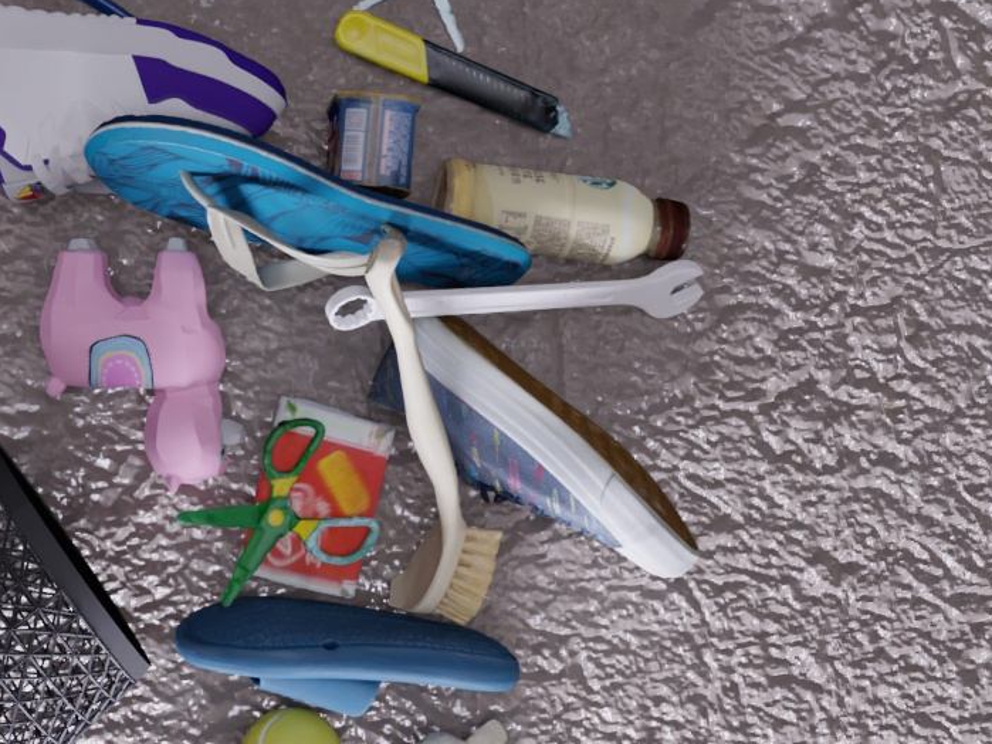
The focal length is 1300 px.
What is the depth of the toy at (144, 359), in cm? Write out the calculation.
Opposite edges: (170, 238), (170, 490)
Real size across the line of sight: about 15.7 cm
Size in the image = 490 - 238 = 252 px
Depth = focal length * real size / size in the image = 1300 * 15.7 / 252 = 81.0 cm
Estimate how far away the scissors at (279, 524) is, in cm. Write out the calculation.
Opposite edges: (176, 519), (377, 519)
Real size across the line of sight: about 12.3 cm
Size in the image = 377 - 176 = 201 px
Depth = focal length * real size / size in the image = 1300 * 12.3 / 201 = 79.6 cm
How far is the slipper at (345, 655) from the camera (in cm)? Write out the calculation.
Opposite edges: (176, 629), (516, 684)
Real size across the line of sight: about 21.0 cm
Size in the image = sqrt((516 - 176)^2 + (684 - 629)^2) = 344 px
Depth = focal length * real size / size in the image = 1300 * 21.0 / 344 = 79.4 cm
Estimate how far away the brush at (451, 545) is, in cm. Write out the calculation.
Opposite edges: (395, 229), (424, 614)
Real size across the line of sight: about 23.0 cm
Size in the image = sqrt((424 - 395)^2 + (614 - 229)^2) = 386 px
Depth = focal length * real size / size in the image = 1300 * 23.0 / 386 = 77.5 cm
